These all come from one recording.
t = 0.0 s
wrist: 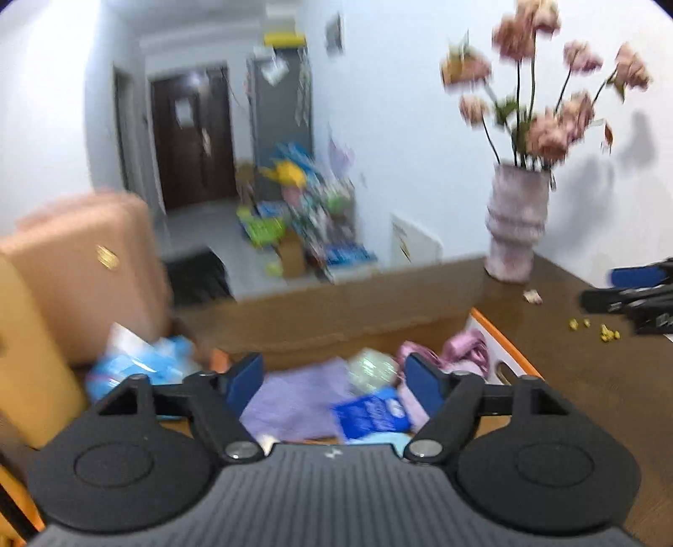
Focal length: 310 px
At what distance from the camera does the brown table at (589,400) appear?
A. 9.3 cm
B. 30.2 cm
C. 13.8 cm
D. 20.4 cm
B
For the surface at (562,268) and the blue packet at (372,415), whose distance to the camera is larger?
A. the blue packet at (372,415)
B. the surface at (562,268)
B
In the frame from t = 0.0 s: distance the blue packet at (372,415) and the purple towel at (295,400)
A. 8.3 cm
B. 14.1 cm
A
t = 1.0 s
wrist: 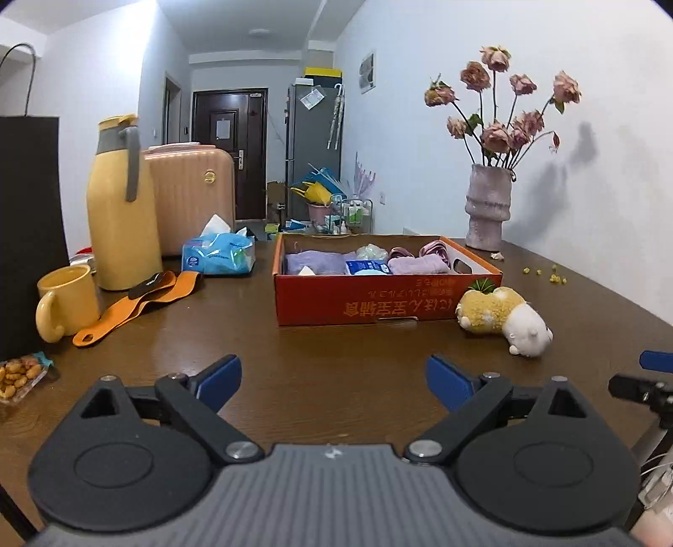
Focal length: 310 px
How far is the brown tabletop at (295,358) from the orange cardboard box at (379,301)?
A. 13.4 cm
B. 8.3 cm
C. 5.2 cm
A
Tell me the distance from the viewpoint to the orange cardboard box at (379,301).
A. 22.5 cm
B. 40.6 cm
B
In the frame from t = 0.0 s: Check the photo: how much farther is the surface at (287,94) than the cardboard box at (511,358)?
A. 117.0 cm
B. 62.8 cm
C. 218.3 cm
C
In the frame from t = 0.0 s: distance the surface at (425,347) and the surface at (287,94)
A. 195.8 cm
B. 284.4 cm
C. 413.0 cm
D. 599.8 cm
B
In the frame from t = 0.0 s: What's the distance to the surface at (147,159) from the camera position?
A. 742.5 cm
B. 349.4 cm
B
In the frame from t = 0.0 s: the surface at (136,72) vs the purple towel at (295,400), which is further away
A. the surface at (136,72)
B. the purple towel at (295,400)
A
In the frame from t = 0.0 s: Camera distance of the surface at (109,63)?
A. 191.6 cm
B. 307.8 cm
A
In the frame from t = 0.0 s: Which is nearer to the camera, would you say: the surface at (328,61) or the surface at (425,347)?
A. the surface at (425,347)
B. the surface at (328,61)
A
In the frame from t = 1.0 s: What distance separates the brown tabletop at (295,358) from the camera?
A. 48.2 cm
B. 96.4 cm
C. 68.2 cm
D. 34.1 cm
D
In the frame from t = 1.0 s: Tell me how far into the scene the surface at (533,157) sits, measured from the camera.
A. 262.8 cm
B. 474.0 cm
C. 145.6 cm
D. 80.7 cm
D
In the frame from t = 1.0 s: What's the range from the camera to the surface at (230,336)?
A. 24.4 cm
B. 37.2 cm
B
